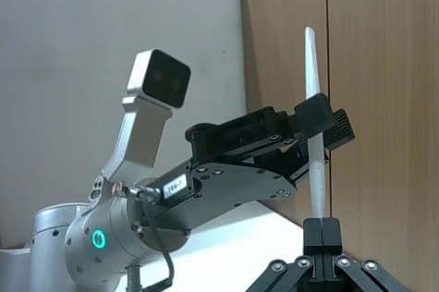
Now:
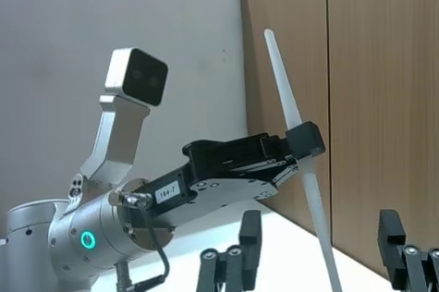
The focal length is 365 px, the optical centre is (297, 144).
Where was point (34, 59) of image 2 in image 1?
[34, 60]
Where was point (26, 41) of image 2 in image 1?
[26, 41]
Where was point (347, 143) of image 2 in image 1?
[347, 143]
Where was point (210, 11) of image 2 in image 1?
[210, 12]
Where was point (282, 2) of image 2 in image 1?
[282, 2]
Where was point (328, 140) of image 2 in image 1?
hidden
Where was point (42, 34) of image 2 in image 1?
[42, 35]
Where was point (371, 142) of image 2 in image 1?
[370, 142]
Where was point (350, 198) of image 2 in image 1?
[350, 198]
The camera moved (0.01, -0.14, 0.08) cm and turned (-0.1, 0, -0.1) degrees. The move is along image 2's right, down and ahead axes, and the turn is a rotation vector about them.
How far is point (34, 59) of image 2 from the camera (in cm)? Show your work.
Match in image 1: (34, 60)
Lens distortion: small
With the camera's turn undone = (34, 60) rotated by (0.1, 0, 0.1) degrees = (34, 59)
Disparity in x = 34 − 34 = 0 px, too small to triangulate
Estimated depth ≈ 68.5 cm
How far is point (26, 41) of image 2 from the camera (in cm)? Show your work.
Match in image 1: (26, 41)
Lens distortion: small
With the camera's turn undone = (26, 41) rotated by (0.1, 0, 0.1) degrees = (26, 40)
Disparity in y = 40 − 41 = -1 px, too small to triangulate
Estimated depth ≈ 67.3 cm
